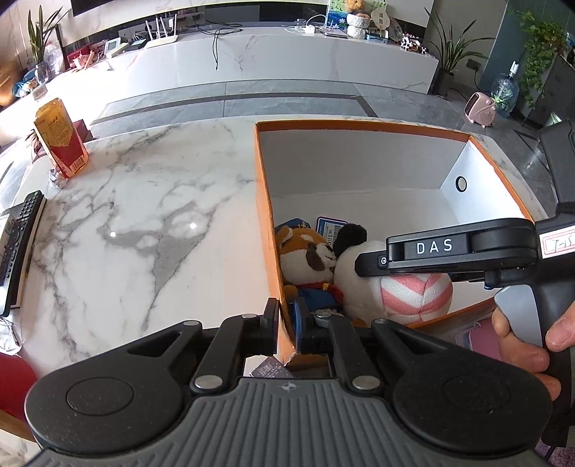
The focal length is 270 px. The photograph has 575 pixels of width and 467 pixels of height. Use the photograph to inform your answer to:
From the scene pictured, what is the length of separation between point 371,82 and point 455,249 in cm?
182.2

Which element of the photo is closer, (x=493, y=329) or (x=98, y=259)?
(x=493, y=329)

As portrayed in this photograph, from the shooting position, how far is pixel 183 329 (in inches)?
3.46

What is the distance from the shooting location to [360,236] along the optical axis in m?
0.243

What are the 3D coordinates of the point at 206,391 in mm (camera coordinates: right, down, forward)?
(-20, 37, 56)

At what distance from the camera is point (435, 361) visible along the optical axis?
0.062 m

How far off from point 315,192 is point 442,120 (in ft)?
5.190

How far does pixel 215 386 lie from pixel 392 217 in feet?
1.081

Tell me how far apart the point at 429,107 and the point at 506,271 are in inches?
72.14

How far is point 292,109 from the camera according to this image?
4.082 feet

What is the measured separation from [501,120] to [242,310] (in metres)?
2.677

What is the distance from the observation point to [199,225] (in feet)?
1.039

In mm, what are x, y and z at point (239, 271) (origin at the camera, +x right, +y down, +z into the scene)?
(-53, 34, 288)

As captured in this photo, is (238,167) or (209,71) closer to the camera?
(238,167)

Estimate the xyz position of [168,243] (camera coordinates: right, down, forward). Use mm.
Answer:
(-144, 5, 300)

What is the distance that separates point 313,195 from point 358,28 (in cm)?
161.6

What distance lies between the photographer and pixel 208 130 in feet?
1.403

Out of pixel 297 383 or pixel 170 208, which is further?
pixel 170 208

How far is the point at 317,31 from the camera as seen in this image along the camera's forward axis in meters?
1.287

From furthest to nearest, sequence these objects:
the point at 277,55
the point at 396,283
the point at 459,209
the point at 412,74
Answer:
the point at 412,74, the point at 277,55, the point at 459,209, the point at 396,283

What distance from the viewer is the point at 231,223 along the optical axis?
0.322 meters

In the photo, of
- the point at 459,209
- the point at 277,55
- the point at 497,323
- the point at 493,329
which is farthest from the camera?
the point at 277,55

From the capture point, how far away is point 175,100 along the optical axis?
4.183ft
